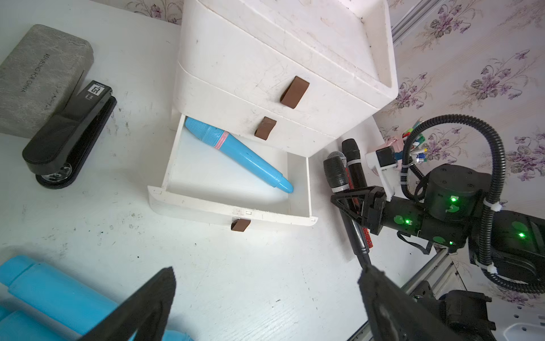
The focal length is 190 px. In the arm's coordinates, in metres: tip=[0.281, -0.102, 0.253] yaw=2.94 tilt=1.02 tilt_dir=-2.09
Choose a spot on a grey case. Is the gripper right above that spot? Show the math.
Grey case: at (44, 69)
Spot straight below the gripper: (195, 273)
Gap right in the picture ≈ -0.242 m
Gap up in the picture ≈ 0.231 m
Picture right, in the arm's axes = (cos(yaw), sin(yaw)) = (cos(2.94), sin(2.94)) = (-0.980, 0.200)
Picture up, in the arm's axes = (-sin(yaw), cos(yaw)) = (-0.200, -0.980)
Move = gap right × picture right + gap up × picture up = -0.242 × (-0.980, 0.200) + 0.231 × (-0.200, -0.980) = (0.191, -0.275) m
Target = tip + move = (0.281, -0.102) + (0.191, -0.275) = (0.472, -0.377) m
Distance to move = √(0.191² + (-0.275)²) = 0.335 m
Lined up (within 0.02 m)? 0.335 ≥ 0.02, so no
